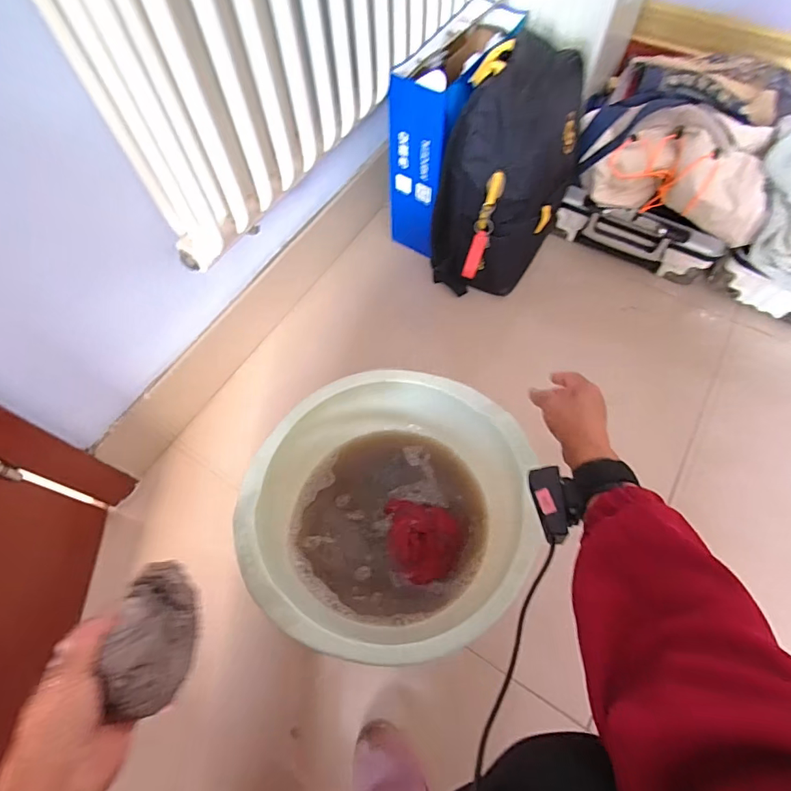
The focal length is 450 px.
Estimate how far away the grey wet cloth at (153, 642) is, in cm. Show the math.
Edges: (182, 565), (107, 723)
Real size ~ 13.2 cm
Apparent size = sqrt((182 - 107)**2 + (723 - 565)**2) = 175 px
Distance from the camera = focal length * real size / apparent size = 450 * 13.2 / 175 = 33.9 cm
